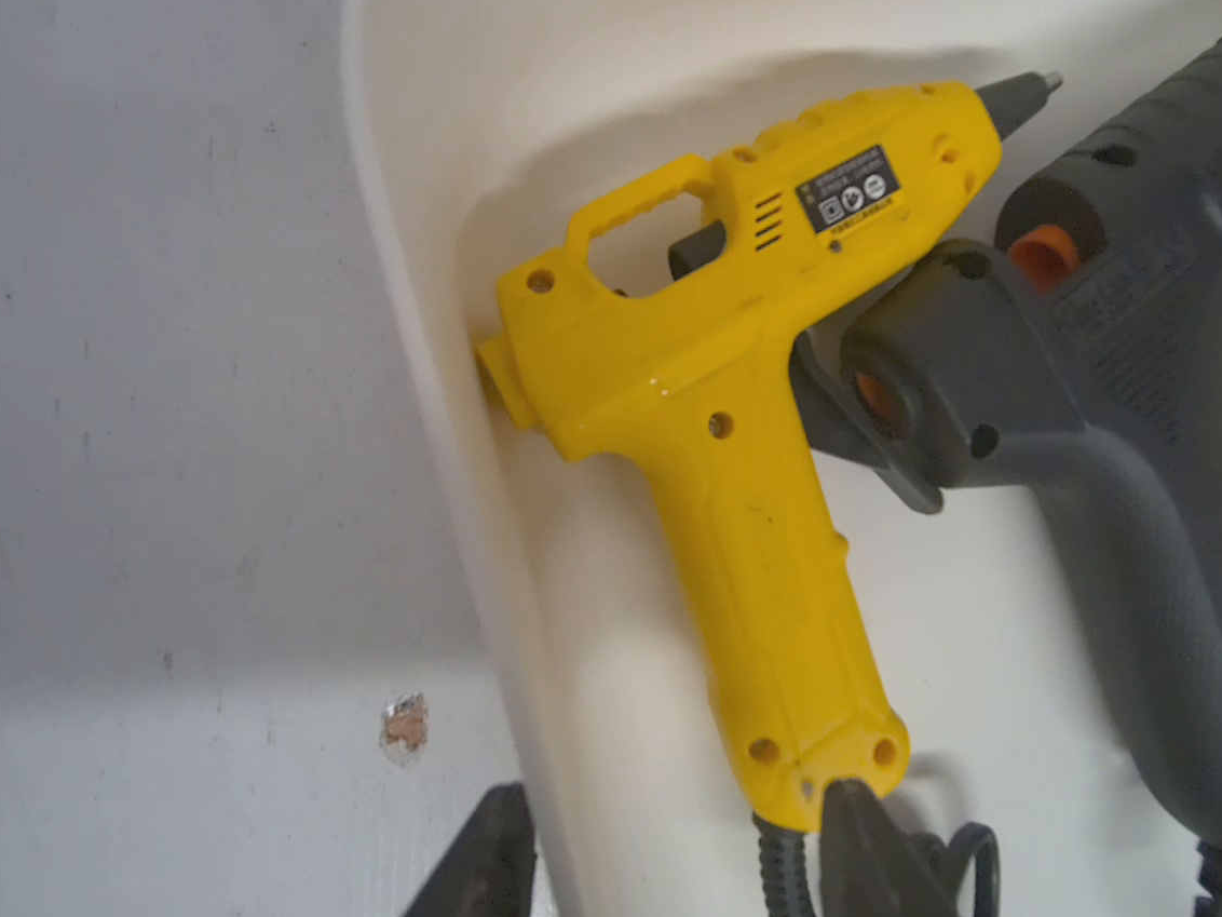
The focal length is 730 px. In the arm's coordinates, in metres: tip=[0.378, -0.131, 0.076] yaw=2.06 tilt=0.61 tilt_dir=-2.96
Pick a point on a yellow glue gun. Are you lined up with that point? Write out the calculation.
Yellow glue gun: at (655, 380)
Spot straight below the gripper: (549, 652)
Error right in the picture ≈ 0.016 m
Error up in the picture ≈ 0.051 m
Picture right, in the arm's axes = (cos(yaw), sin(yaw)) = (cos(2.06), sin(2.06)) = (-0.470, 0.883)
Picture up, in the arm's axes = (-sin(yaw), cos(yaw)) = (-0.883, -0.470)
Move = error right × picture right + error up × picture up = 0.016 × (-0.470, 0.883) + 0.051 × (-0.883, -0.470) = (-0.053, -0.010) m
New position = tip + move = (0.378, -0.131) + (-0.053, -0.010) = (0.325, -0.141) m
Distance to move = √((-0.053)² + (-0.010)²) = 0.054 m
Lined up (within 0.02 m)? 0.054 ≥ 0.02, so no
